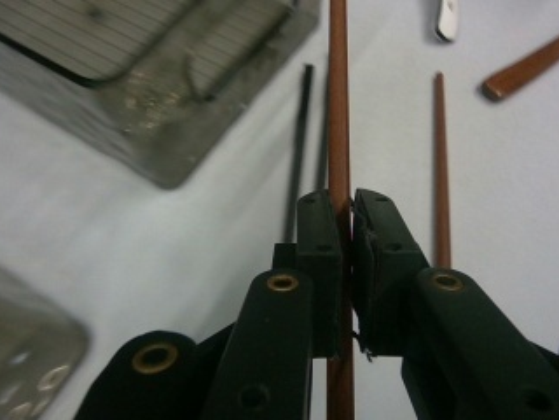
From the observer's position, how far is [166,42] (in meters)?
0.139

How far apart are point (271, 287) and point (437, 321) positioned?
0.099ft

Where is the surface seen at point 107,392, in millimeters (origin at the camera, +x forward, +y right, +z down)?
(54, -24, 25)

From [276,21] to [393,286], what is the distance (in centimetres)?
16.7

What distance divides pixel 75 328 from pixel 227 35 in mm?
142

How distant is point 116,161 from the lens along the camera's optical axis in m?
0.207

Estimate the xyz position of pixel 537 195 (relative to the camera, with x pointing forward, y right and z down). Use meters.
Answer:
(0.184, 0.132, -0.008)

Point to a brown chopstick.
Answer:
[338, 105]

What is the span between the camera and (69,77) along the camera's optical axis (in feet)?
0.429

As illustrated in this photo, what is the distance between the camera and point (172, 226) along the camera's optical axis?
18.9cm

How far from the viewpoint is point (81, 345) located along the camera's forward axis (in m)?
0.160

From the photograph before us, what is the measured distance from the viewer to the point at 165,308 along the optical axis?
0.172 m

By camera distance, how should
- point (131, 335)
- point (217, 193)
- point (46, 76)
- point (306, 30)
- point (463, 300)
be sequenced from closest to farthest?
point (463, 300) → point (46, 76) → point (131, 335) → point (217, 193) → point (306, 30)

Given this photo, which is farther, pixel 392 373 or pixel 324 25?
pixel 324 25

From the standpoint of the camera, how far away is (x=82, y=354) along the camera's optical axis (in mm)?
162

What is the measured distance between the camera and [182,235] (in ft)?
0.612

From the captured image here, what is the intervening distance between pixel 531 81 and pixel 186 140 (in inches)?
7.91

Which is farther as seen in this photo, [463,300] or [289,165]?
[289,165]
